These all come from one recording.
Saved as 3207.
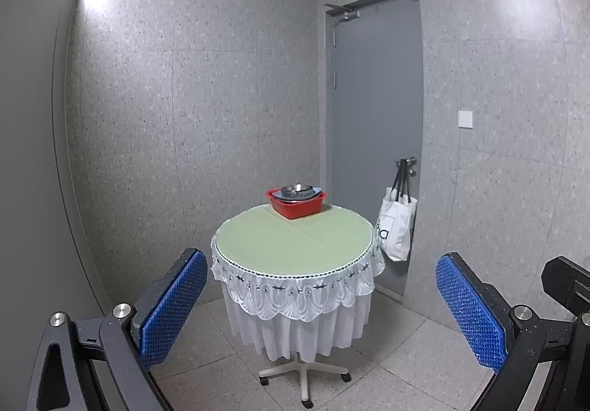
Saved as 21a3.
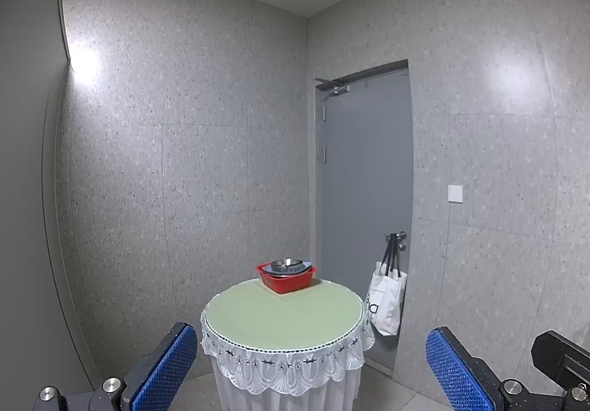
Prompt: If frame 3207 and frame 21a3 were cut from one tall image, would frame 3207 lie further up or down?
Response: down

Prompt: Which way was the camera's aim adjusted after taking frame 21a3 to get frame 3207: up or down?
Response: down

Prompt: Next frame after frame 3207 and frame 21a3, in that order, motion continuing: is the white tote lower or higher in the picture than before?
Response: lower

